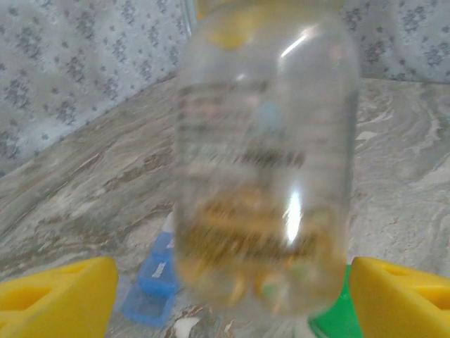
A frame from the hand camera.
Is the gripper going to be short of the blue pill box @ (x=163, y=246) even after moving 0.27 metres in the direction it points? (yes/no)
no
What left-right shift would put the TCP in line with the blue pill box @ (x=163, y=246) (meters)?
Best guess: 0.068 metres left.
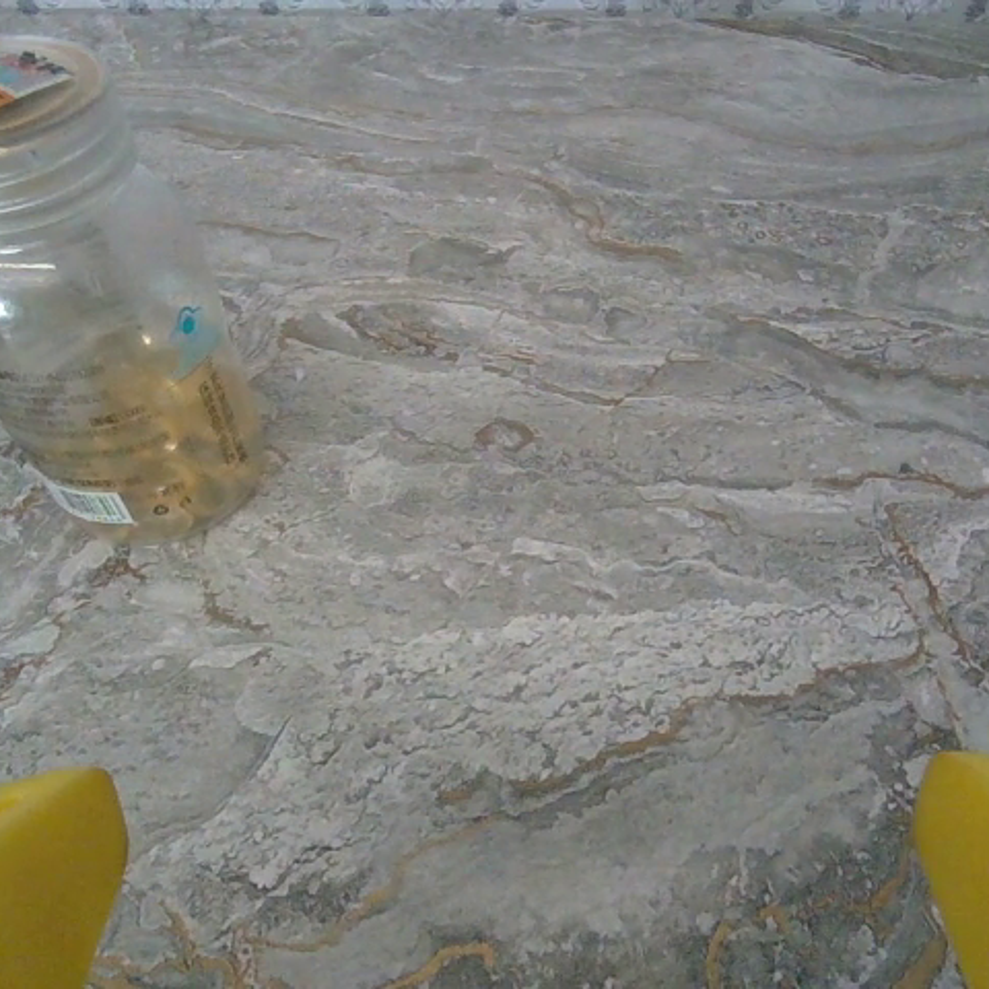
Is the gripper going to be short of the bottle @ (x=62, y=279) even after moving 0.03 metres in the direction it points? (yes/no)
yes
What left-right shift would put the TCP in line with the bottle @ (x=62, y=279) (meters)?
Best guess: 0.077 metres left.
